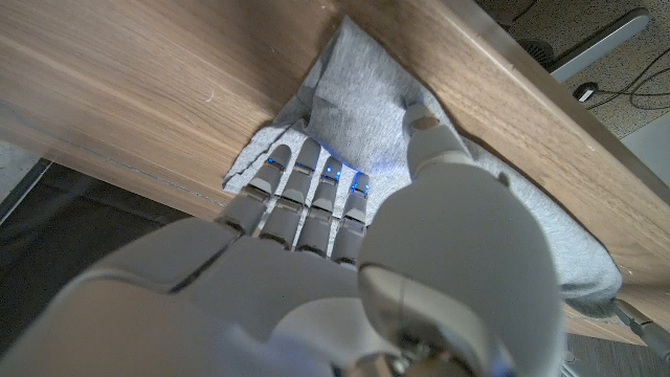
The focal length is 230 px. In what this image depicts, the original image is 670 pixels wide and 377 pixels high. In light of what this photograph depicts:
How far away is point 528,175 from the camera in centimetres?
17.4

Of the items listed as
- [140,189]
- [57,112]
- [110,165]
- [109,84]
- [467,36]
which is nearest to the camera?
[467,36]

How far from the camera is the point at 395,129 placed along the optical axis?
0.537 ft

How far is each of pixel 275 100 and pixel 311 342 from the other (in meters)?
0.16

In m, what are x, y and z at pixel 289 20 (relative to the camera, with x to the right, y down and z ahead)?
(-0.022, -0.086, 0.125)

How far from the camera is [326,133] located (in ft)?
0.57

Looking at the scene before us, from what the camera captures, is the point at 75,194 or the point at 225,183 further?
the point at 75,194

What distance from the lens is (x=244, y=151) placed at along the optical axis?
0.830ft

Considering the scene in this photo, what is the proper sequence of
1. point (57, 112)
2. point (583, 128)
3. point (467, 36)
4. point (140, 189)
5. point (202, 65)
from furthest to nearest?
point (140, 189)
point (57, 112)
point (202, 65)
point (583, 128)
point (467, 36)

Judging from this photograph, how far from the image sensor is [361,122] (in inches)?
6.44

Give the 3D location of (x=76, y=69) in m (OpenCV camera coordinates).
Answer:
(-0.237, -0.108, 0.217)

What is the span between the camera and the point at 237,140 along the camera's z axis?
24.7 cm

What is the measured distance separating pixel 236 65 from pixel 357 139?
98 millimetres

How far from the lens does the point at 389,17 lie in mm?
111

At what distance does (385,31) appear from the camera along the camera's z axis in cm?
11.7

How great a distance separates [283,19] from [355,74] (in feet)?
0.15

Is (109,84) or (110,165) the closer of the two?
(109,84)

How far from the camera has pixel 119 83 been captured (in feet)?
0.71

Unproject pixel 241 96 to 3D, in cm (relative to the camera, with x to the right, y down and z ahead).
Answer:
(-7.2, -7.2, 18.6)

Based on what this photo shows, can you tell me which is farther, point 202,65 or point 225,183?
point 225,183

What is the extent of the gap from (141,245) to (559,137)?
0.21m
